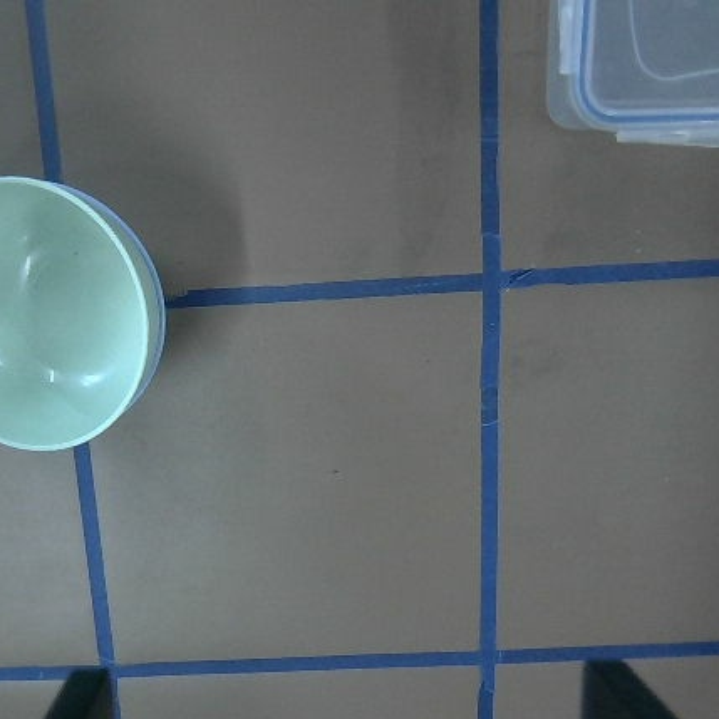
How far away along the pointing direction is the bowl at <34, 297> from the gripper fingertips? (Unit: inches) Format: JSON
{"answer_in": 11.7}
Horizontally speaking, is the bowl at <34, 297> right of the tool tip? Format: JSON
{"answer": false}
